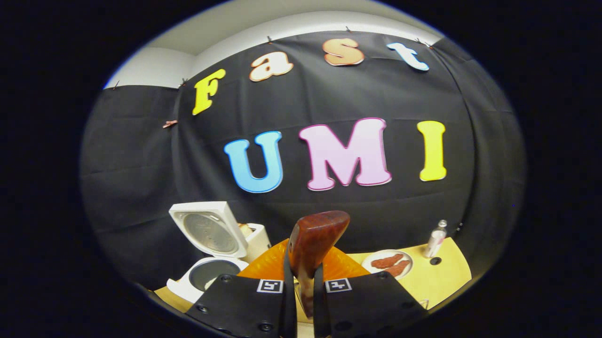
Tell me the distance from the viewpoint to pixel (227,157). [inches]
28.7 in
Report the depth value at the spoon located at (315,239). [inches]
2.8 in
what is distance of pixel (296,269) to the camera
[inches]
3.2 in
